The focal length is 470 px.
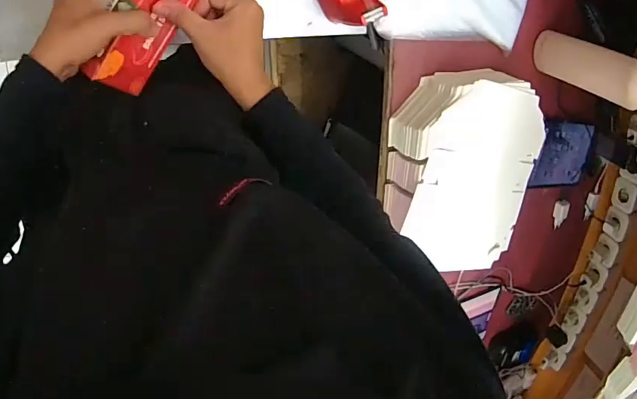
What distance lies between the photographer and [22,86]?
346 millimetres

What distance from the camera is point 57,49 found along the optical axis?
335 mm

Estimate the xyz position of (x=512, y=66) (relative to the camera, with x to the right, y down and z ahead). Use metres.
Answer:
(0.387, -0.228, 0.817)

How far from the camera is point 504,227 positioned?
914 millimetres

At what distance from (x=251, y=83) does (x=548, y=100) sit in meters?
0.760

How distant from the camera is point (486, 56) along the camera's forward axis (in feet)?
2.567

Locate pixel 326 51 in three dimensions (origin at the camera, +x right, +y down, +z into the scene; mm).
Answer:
(33, -419, 1309)

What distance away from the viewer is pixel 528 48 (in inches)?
32.37

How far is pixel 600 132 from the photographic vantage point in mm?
1076

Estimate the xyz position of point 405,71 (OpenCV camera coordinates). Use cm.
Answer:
(14.9, -19.9, 73.9)

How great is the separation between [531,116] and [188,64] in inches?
24.74

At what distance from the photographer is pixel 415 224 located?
781 millimetres

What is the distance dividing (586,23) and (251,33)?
83.2 centimetres

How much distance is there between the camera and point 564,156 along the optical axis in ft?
3.320

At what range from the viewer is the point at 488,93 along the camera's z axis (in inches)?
28.42
